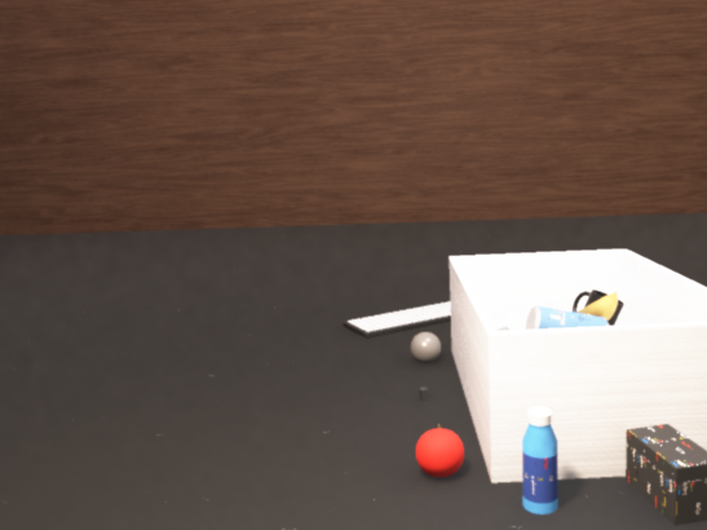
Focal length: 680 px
[request] What's farther from the viewpoint: the keyboard near (400, 321) or pixel (515, 367)?
Options: pixel (515, 367) | the keyboard near (400, 321)
[reply] the keyboard near (400, 321)
[request] What's farther from the viewpoint: the ball near (425, 347) or the bottle near (540, 463)?
Options: the bottle | the ball
[reply] the ball
[request] What's farther from the viewpoint: pixel (43, 283) or pixel (705, 388)?
Options: pixel (43, 283) | pixel (705, 388)
[reply] pixel (43, 283)
[request] What's farther from the viewpoint: the box near (674, 473) or pixel (61, 371)?
Options: the box near (674, 473) | pixel (61, 371)
[reply] pixel (61, 371)
[request] distance from camera to pixel (671, 447)?
Options: 325.9 centimeters | 168.0 centimeters | 86.6 centimeters
[reply] 86.6 centimeters
[request] Depth of pixel (496, 410) from the viewer?
Options: 94.6 centimeters | 169.0 centimeters | 301.9 centimeters
[reply] 94.6 centimeters
[request] What's the range from the camera to pixel (697, 374)?
Options: 179.5 centimeters | 92.2 centimeters
[reply] 92.2 centimeters
